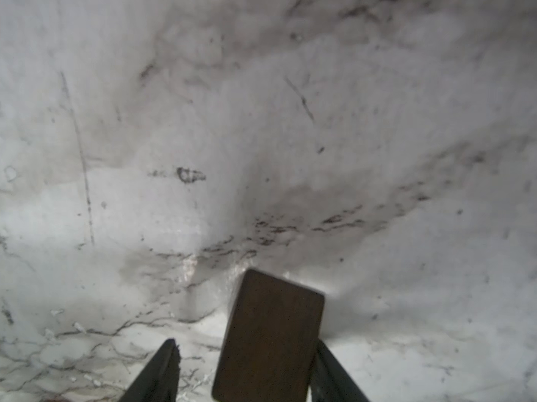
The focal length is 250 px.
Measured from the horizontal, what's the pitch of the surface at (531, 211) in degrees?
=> 0 deg
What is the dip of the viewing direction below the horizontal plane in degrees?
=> 68 deg
